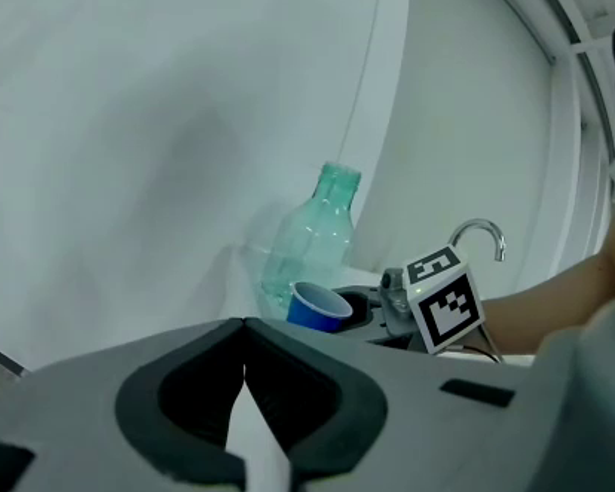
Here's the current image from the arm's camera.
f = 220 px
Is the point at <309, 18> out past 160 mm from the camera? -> Yes
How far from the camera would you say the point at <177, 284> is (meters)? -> 0.442 m from the camera.
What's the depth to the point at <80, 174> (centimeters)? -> The point at <80, 174> sits about 29.5 cm away.
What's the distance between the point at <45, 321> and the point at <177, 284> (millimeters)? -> Approximately 460 mm.
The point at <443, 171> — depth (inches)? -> Its depth is about 29.4 in.
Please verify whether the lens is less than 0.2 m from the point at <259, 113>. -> No
